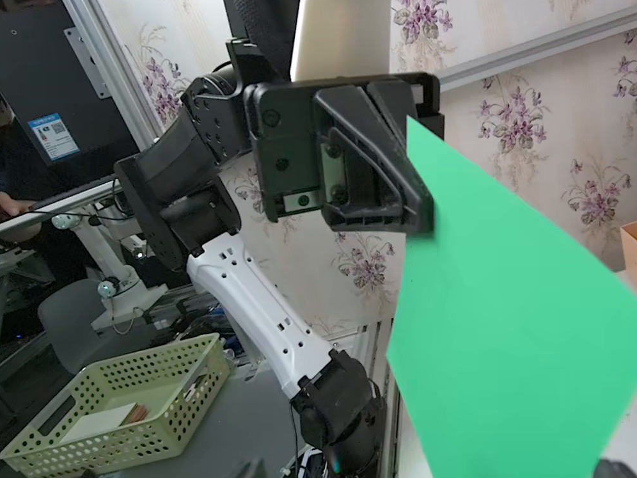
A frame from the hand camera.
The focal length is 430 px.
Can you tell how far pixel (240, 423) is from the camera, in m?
0.763
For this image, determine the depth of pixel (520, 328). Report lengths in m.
0.099
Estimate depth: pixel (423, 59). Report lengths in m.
0.670
